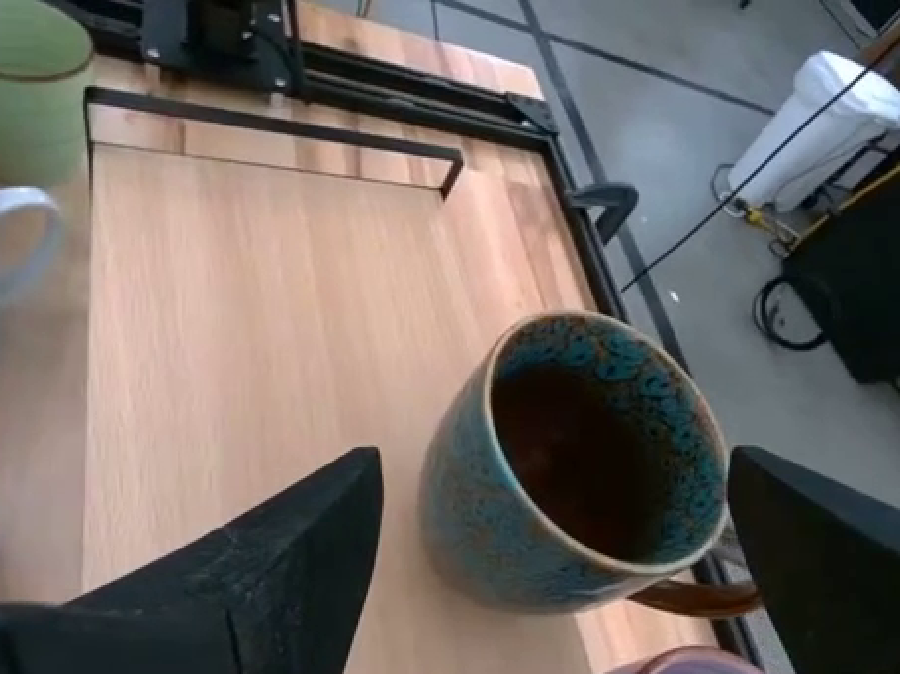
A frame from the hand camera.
Someone faces the lens and wants the dark mug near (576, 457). Starting from the handle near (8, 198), which way should they reach, their right or left?
(A) right
(B) left
Answer: (B)
Numbering them 1 and 2 from the left in this photo, which gets number 1, the dark mug or the handle?
(A) the dark mug
(B) the handle
Answer: (B)
